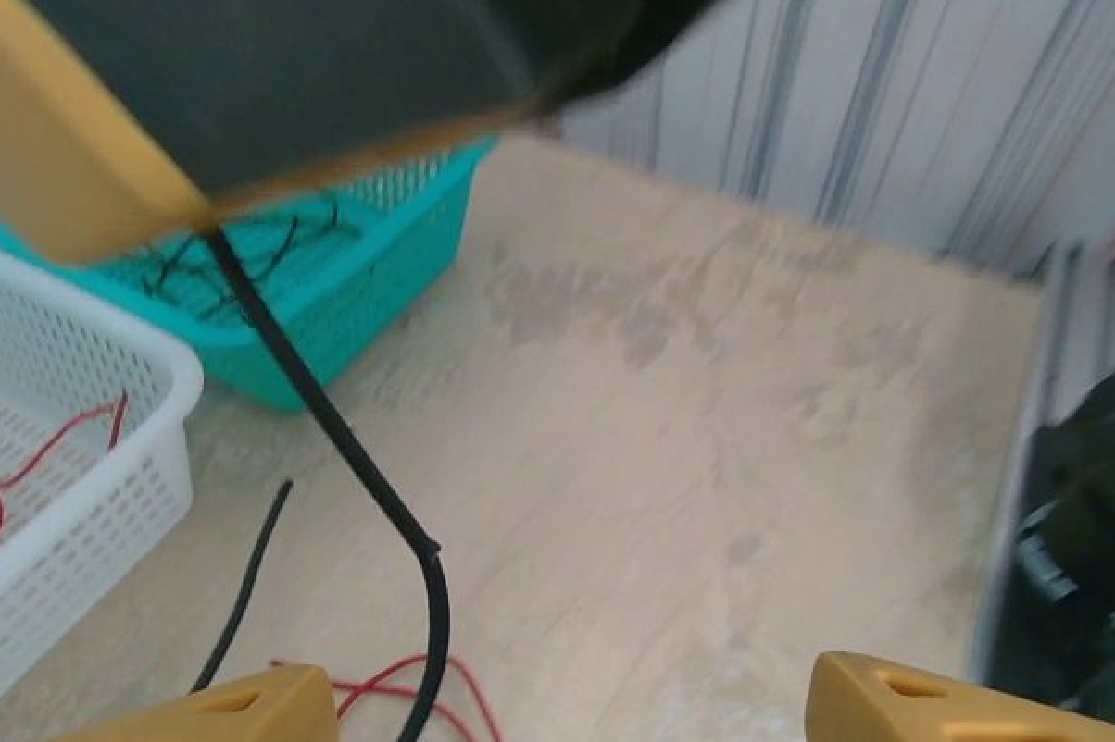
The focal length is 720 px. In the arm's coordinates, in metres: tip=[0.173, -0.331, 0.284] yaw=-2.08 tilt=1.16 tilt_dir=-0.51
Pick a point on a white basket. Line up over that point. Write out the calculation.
White basket: pixel (58, 352)
Where the gripper would land: below the image
Error right in the image: about -0.300 m
Error up in the image: about 0.268 m
Image right, in the arm's axes = (cos(yaw), sin(yaw)) = (cos(-2.08), sin(-2.08)) = (-0.487, -0.873)
Image up, in the arm's axes = (-sin(yaw), cos(yaw)) = (0.873, -0.487)
Move = error right * image right + error up * image up = -0.300 * (-0.487, -0.873) + 0.268 * (0.873, -0.487) = (0.380, 0.131) m
New position = tip + move = (0.173, -0.331) + (0.380, 0.131) = (0.553, -0.200) m
Distance to move = sqrt(0.380^2 + 0.131^2) = 0.402 m
Lined up to begin with (within 0.02 m)? 0.402 >= 0.02, so no
